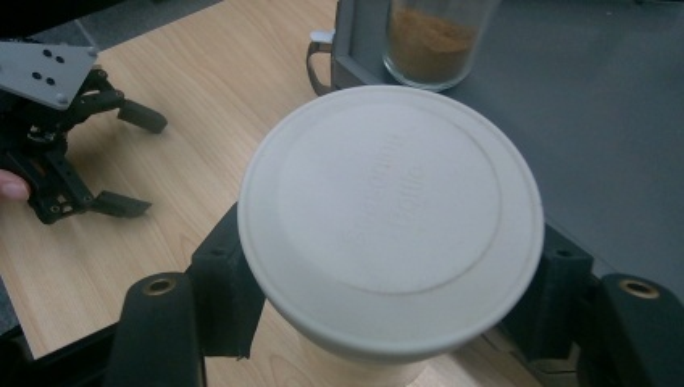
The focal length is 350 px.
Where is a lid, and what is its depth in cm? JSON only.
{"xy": [391, 213], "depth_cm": 7.2}
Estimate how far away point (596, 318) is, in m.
0.066
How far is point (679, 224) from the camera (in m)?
0.179
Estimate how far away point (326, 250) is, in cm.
6.9
